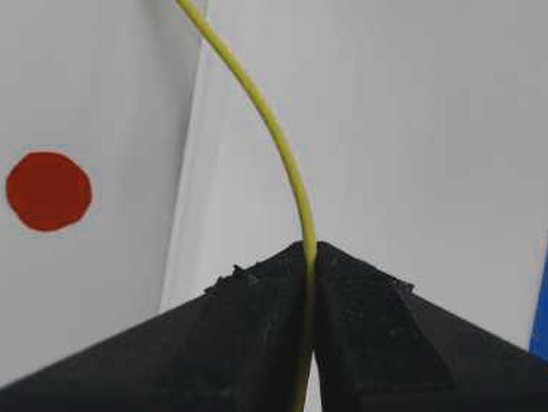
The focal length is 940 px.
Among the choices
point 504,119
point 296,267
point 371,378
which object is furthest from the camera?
point 504,119

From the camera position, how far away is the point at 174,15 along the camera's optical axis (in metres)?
0.194

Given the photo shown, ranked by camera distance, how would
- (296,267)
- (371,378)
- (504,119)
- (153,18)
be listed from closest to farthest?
(371,378), (296,267), (153,18), (504,119)

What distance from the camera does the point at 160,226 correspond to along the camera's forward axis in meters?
0.199

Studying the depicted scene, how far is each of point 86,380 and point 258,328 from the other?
26mm

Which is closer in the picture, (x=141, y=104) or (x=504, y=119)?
(x=141, y=104)

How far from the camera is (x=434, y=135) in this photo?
21.8 centimetres

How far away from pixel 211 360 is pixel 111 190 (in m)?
0.114

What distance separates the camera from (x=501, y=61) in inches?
8.52

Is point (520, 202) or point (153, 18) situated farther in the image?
point (520, 202)

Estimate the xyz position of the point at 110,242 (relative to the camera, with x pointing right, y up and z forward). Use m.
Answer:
(-0.034, -0.008, 0.200)

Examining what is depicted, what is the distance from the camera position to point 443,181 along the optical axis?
0.718ft

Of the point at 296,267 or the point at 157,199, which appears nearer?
the point at 296,267

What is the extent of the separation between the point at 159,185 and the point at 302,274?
0.059 metres

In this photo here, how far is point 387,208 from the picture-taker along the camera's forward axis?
0.719 feet

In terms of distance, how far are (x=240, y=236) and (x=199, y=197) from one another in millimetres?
14

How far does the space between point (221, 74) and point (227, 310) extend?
0.103 meters

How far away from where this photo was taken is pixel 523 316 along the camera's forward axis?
8.84 inches

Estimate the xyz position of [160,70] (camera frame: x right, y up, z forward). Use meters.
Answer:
(-0.023, 0.028, 0.195)

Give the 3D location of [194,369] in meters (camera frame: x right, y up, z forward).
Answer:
(-0.007, -0.015, 0.086)

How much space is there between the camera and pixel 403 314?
0.363ft

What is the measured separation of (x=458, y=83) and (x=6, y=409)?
0.527ft

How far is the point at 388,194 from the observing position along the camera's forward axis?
219 mm
